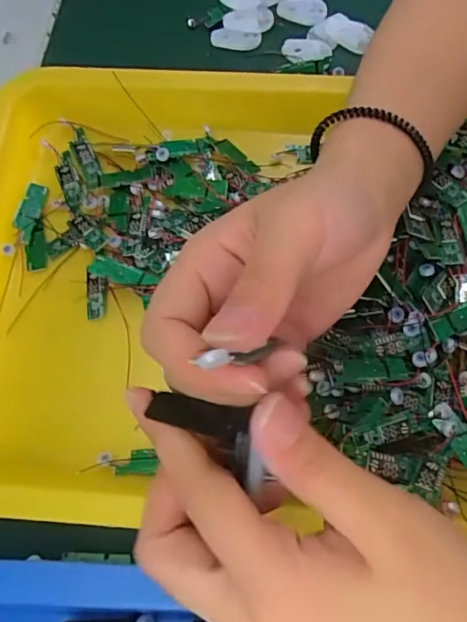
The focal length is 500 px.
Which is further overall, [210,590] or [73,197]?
[73,197]

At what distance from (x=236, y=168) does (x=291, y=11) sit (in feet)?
0.480

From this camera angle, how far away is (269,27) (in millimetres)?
355

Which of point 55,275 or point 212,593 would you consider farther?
point 55,275

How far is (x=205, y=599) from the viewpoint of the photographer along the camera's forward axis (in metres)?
0.154

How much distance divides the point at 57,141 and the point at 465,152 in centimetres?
26.0

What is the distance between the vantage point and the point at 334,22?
347 mm

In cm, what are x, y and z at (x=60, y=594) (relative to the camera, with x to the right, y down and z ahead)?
(-7.5, 12.3, 22.8)

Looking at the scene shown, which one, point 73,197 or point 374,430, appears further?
point 73,197

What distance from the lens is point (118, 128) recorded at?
0.335 m

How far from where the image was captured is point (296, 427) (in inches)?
5.72

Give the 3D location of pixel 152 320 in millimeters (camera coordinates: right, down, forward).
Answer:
(-25, 3, 159)

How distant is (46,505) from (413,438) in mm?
183

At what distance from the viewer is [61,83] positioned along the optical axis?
0.317 metres

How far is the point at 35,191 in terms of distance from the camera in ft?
1.058

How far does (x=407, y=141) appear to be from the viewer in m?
0.210

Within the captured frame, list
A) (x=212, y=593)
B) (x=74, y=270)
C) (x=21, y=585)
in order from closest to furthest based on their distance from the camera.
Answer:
1. (x=212, y=593)
2. (x=21, y=585)
3. (x=74, y=270)

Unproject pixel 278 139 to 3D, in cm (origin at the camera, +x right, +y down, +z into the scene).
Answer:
(3.0, -11.5, 33.2)

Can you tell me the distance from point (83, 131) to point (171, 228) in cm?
10.1

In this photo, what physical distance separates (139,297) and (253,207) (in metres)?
0.137

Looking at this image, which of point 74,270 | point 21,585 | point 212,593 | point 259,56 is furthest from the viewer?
point 259,56

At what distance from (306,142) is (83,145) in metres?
0.147

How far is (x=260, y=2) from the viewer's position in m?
0.356
